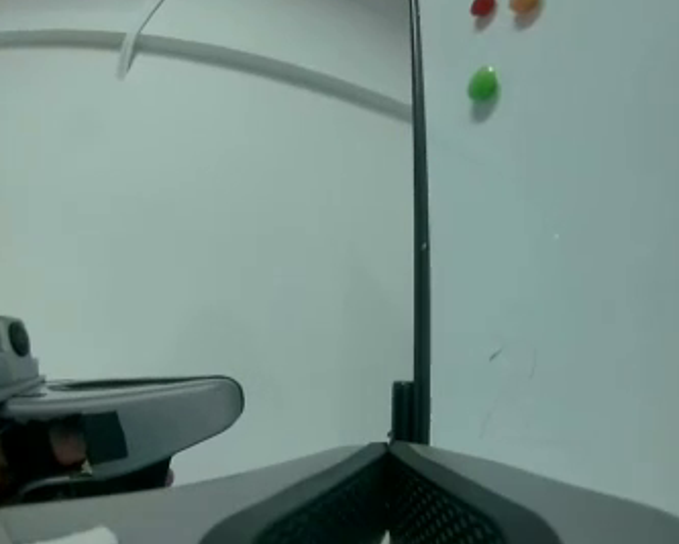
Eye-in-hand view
Would the spot at pixel (496, 453) be more than 100mm from the camera in this shot? (yes/no)
yes
Which has more distance from the camera: the spot at pixel (315, 196) or the spot at pixel (435, 153)?
the spot at pixel (315, 196)
distance the spot at pixel (298, 282) and the spot at pixel (435, 153)
approx. 642mm
From where this photo was taken, how far away is the spot at pixel (194, 104)?
approx. 912mm
the spot at pixel (276, 320) vs the spot at pixel (510, 455), which is further away
the spot at pixel (276, 320)
Please report the distance between the lens and the spot at pixel (298, 282).
approx. 858mm
Give me the direct distance from the spot at pixel (496, 453) to the spot at pixel (194, 104).
approx. 1139mm
